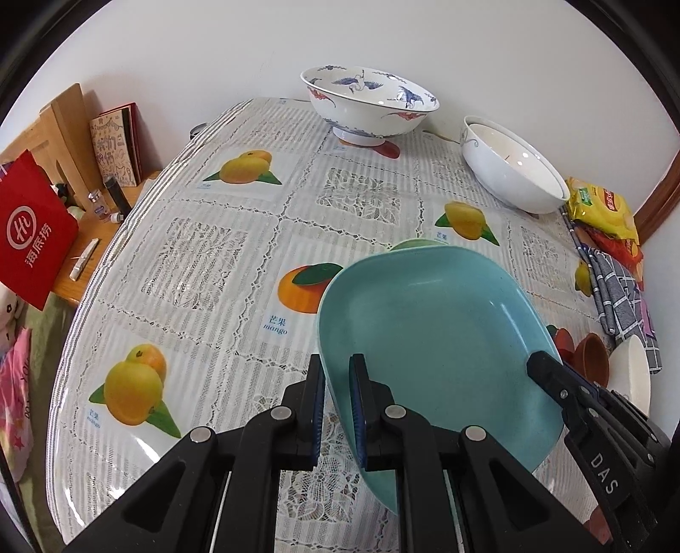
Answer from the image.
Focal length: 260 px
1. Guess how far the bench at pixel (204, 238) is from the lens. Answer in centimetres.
20.4 cm
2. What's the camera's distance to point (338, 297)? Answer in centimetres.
14.1 cm
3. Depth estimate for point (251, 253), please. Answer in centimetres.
20.3 cm
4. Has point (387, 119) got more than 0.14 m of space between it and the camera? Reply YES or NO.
YES
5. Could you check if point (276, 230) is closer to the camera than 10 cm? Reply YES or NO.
NO
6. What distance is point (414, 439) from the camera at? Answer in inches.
2.6 in
